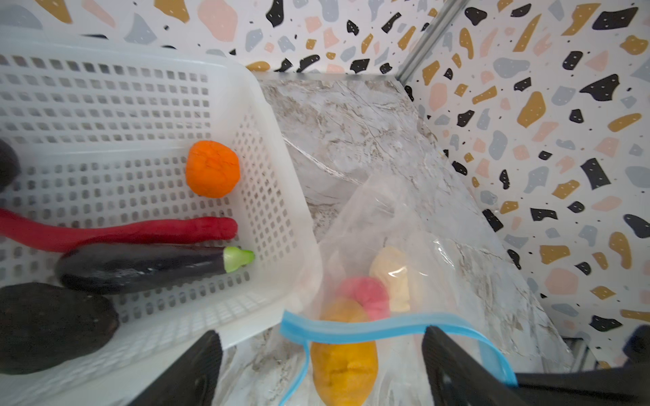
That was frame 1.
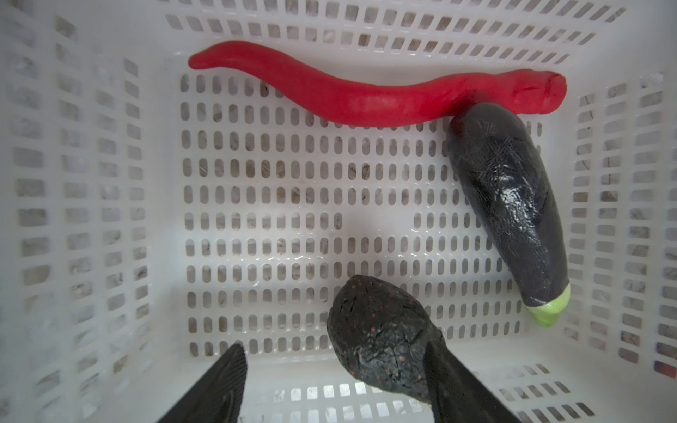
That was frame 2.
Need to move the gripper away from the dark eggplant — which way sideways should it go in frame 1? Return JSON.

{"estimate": "right"}

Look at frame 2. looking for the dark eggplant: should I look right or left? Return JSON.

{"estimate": "right"}

